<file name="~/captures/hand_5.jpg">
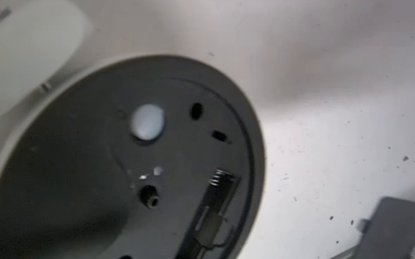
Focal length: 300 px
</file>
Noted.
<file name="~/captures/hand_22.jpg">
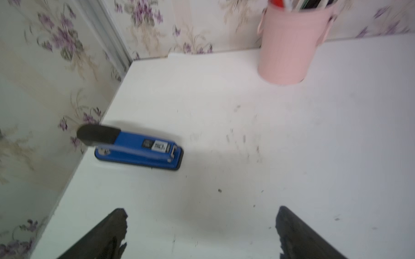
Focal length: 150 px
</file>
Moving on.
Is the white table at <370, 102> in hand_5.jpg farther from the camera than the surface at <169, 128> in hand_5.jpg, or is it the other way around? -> the white table at <370, 102> in hand_5.jpg
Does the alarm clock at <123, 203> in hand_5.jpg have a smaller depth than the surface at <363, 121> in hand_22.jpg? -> yes
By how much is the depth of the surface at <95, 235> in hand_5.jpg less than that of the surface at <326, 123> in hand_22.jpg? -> 14.2 cm
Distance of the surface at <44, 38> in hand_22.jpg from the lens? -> around 26.1 cm
